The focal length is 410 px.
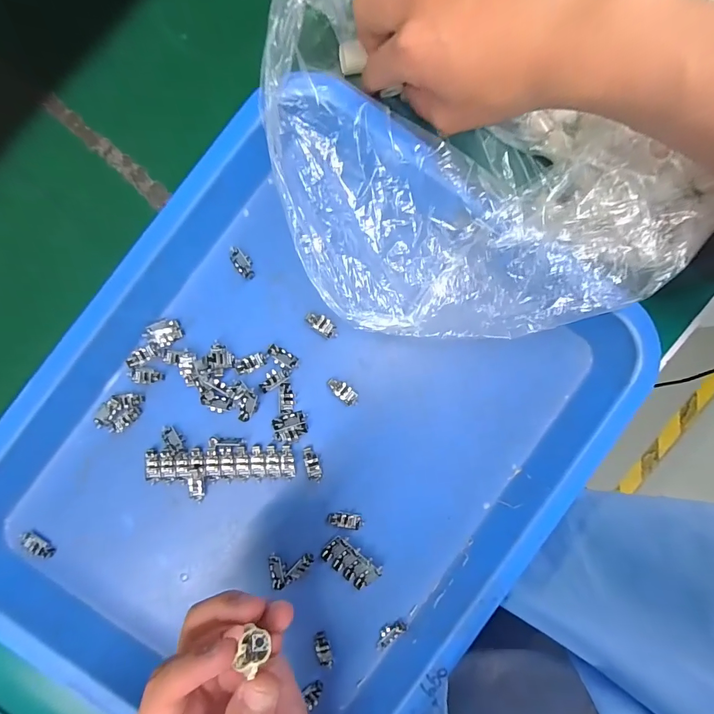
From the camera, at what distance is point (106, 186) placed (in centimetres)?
31.8

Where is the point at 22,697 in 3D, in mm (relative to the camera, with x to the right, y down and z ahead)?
(-249, 253, 271)

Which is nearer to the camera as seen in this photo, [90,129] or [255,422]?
[255,422]

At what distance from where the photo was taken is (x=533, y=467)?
0.302m

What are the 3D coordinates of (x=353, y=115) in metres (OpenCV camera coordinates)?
(-0.004, -0.165, 0.296)

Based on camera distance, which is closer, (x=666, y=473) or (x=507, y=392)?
(x=507, y=392)

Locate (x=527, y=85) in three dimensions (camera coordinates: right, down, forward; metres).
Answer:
(0.096, -0.151, 0.247)

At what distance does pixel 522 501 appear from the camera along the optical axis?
289mm

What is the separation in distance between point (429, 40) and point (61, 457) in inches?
14.38

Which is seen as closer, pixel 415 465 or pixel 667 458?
pixel 415 465

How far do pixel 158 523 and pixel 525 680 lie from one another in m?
0.269

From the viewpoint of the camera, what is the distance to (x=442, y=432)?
0.315m

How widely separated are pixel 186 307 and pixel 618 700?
338 mm

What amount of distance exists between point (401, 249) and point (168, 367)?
0.196m

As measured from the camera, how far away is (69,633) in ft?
0.864

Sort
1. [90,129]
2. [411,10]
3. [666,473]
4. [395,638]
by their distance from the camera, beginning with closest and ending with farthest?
1. [411,10]
2. [395,638]
3. [90,129]
4. [666,473]

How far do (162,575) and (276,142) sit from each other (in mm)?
317

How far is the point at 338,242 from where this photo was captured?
302mm

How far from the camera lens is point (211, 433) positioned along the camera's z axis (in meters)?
0.290

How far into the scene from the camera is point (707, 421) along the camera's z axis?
1057mm

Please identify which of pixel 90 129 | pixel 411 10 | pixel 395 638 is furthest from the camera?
pixel 90 129

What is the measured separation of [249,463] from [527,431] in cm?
21.4

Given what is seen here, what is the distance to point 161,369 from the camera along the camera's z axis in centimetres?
29.8
